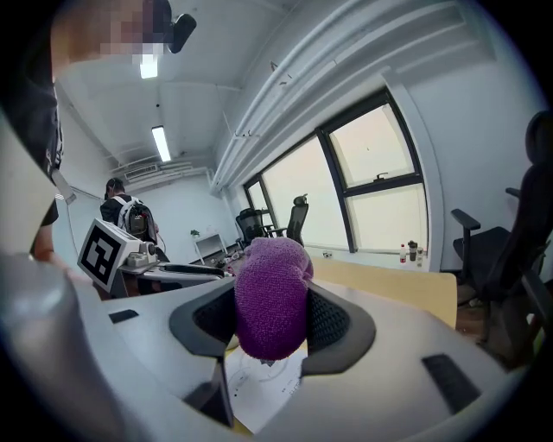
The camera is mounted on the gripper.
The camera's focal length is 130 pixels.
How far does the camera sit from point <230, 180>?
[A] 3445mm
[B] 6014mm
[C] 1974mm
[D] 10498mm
A
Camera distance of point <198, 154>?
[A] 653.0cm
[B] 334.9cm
B
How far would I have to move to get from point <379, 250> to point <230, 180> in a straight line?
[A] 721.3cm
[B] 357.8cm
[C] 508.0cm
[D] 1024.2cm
B
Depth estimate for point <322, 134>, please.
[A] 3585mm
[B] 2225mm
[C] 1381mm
C
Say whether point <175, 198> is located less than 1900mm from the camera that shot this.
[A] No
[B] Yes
A
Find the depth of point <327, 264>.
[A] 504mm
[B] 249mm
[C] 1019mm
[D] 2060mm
A
